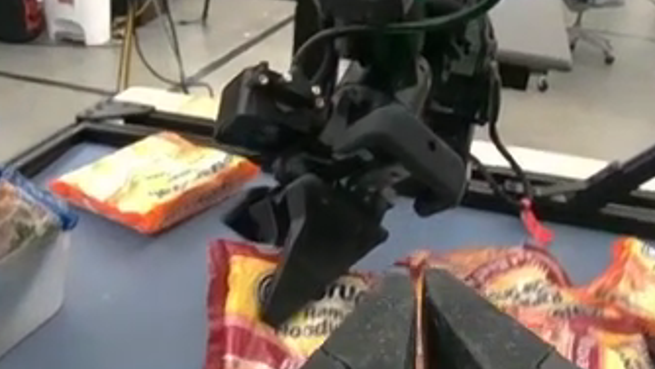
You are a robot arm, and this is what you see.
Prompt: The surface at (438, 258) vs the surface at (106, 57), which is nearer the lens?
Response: surface at (438, 258)

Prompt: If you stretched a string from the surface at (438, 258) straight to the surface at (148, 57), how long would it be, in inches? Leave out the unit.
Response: 135.8

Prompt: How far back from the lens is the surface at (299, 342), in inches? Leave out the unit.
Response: 13.2

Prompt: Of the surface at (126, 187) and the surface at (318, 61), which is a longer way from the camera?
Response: surface at (126, 187)

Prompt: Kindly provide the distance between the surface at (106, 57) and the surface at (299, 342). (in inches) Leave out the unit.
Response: 146.3

